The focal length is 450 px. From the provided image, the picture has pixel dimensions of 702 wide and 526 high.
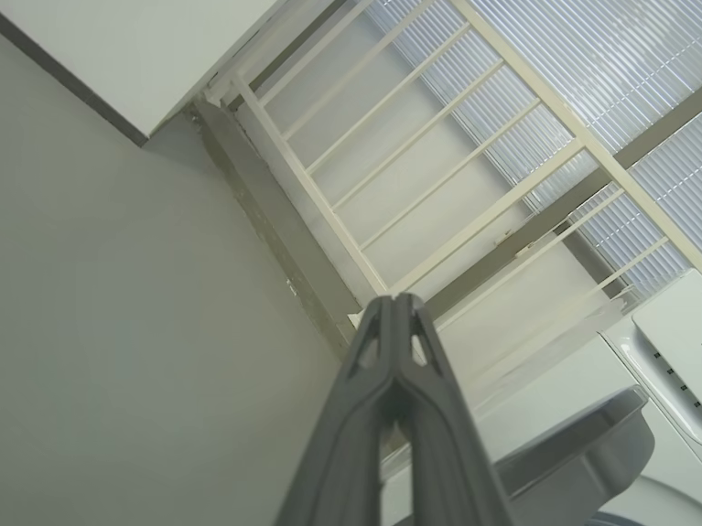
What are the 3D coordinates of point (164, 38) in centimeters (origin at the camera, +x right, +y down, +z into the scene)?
(-51.4, -61.8, 124.2)

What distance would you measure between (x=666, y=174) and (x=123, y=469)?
54.43 inches

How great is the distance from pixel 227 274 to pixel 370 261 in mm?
407

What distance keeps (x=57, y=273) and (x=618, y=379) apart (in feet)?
2.983

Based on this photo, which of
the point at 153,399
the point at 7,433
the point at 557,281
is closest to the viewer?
the point at 7,433

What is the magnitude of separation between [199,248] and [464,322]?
2.520 feet

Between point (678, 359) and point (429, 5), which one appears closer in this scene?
point (678, 359)

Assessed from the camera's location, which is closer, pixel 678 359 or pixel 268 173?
pixel 678 359

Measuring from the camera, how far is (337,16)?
1422 mm

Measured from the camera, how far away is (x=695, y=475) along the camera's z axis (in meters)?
0.409

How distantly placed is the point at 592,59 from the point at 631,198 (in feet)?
1.469

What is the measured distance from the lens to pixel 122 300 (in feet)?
3.062

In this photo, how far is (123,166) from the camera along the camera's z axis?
121.2 centimetres

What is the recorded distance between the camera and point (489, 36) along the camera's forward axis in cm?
116.7

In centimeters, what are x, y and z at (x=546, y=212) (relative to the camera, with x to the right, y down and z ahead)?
(54.8, -13.8, 118.9)

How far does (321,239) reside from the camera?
151.2 cm

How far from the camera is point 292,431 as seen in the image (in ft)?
3.410

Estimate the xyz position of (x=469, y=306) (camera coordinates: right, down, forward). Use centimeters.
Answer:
(34.7, 13.1, 129.3)

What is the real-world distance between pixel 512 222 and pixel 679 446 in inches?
34.94

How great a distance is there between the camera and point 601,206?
1.104 m

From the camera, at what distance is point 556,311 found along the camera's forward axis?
1204 mm

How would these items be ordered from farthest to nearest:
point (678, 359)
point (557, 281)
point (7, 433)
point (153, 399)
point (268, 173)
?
point (268, 173)
point (557, 281)
point (153, 399)
point (7, 433)
point (678, 359)
